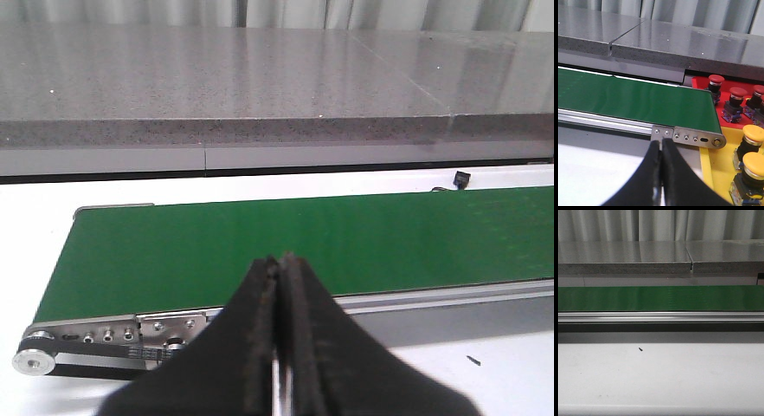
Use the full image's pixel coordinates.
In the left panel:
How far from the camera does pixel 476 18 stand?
126.3cm

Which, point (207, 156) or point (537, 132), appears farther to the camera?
point (537, 132)

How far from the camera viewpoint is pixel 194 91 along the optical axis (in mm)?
685

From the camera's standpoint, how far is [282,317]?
0.350ft

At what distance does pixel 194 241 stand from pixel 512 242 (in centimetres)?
31.7

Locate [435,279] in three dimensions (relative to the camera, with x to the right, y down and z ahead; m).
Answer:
(0.139, 0.080, 0.378)

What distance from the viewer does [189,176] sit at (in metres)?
0.650

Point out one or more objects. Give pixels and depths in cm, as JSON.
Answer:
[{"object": "green belt", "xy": [285, 243], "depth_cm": 41.3}]

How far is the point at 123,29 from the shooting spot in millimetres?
1035

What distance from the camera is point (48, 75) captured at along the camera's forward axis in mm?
716

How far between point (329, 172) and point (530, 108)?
1.118 ft

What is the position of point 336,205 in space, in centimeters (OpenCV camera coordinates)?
(6.5, 1.9, 47.2)

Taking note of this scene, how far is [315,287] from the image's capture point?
98 mm

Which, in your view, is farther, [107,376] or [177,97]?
[177,97]

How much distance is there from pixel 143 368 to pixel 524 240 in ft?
1.237

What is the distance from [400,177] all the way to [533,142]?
23.9 cm

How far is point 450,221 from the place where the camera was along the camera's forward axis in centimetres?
45.5

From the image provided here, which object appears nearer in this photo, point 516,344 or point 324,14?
point 516,344
